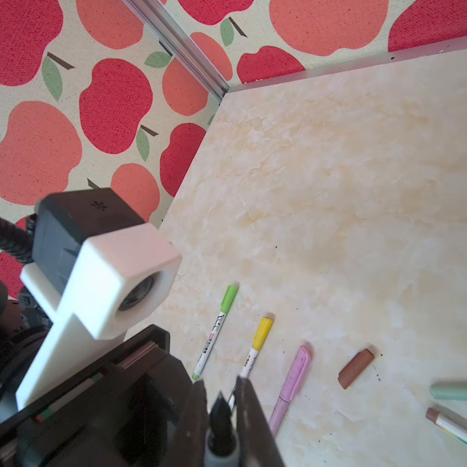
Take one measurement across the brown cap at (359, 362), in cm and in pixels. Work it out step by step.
True size ≈ 4.2 cm
Opposite edges: (340, 383), (370, 351)
Apparent size = √((370 − 340)² + (383 − 351)²) = 44 px
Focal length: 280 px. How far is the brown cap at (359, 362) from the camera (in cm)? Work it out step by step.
Distance from the camera = focal length × true size ÷ apparent size = 280 × 4.2 ÷ 44 = 26.7 cm
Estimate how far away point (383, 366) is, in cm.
26.6
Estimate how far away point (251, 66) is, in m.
0.61
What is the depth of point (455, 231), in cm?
26.6
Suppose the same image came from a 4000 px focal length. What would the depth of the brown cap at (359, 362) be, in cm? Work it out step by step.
Distance from the camera = focal length × true size ÷ apparent size = 4000 × 4.2 ÷ 44 = 381.8 cm
